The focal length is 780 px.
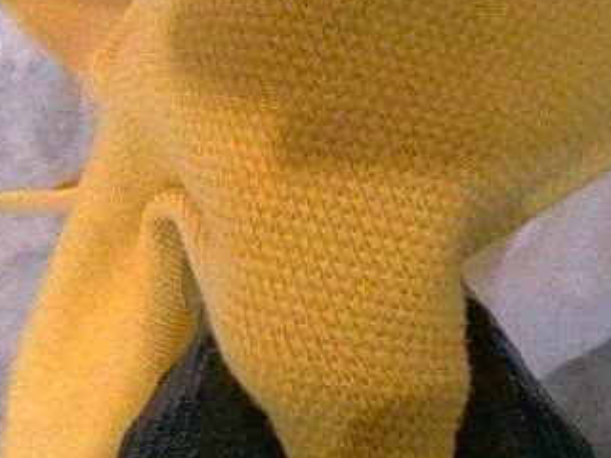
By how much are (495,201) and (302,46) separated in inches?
0.80

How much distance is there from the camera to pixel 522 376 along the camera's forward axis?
6.9cm

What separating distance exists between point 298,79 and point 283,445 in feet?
0.096

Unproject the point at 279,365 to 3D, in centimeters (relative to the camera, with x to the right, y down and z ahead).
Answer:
(-0.2, 1.1, 6.0)

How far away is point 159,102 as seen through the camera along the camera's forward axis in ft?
0.232

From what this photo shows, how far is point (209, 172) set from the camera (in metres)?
0.065

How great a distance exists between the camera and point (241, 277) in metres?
0.062

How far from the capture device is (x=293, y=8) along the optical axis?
0.210 feet

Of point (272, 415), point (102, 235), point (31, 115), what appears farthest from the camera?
point (31, 115)

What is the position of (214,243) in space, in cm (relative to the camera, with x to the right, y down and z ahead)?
(-0.8, 0.1, 6.5)

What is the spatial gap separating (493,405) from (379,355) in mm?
13

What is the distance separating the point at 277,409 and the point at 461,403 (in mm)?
14

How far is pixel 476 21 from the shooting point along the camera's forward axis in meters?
0.065

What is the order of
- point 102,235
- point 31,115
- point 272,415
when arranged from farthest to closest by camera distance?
point 31,115
point 102,235
point 272,415

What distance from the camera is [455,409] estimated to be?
0.060m

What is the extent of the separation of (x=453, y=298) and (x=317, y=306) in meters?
0.011

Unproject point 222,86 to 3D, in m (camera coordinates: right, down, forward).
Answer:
(-0.007, -0.012, 0.066)

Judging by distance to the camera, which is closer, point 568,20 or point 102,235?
point 568,20

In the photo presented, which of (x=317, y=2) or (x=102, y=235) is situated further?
(x=102, y=235)

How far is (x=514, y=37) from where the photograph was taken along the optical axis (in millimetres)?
66

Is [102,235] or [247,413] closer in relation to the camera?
[247,413]

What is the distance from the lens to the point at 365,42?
0.063 meters

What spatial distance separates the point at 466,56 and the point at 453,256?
0.017 metres
